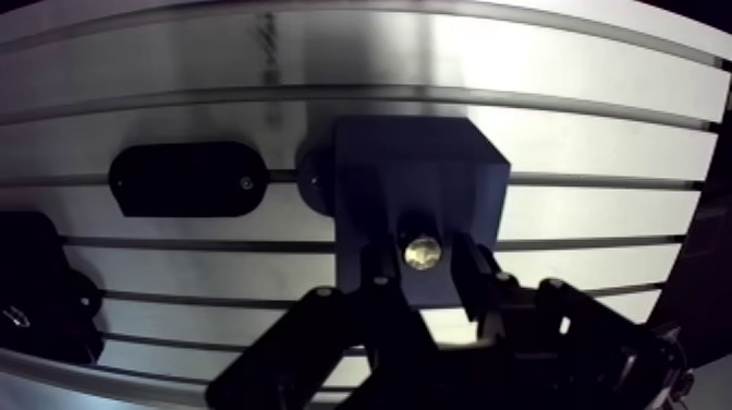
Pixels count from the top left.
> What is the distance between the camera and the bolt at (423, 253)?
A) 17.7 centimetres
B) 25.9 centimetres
A)
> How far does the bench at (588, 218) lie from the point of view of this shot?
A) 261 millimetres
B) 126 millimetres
A)
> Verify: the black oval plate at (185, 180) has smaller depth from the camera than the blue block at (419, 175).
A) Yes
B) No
B)
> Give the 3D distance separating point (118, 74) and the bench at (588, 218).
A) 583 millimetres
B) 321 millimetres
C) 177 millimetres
B)
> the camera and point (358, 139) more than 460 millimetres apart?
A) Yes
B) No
B)
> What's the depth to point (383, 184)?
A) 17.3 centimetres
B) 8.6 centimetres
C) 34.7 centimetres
A)
